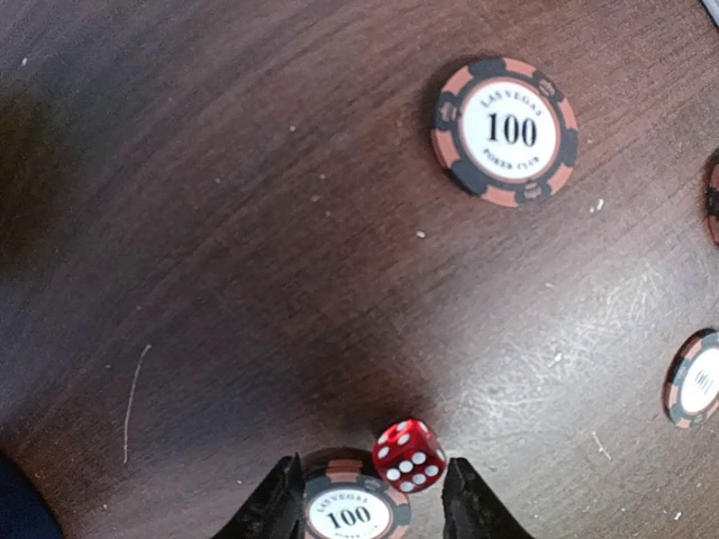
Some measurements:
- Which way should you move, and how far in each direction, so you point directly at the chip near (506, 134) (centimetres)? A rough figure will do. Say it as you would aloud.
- three centimetres right; eight centimetres up
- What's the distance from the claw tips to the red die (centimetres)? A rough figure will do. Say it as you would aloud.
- one centimetre
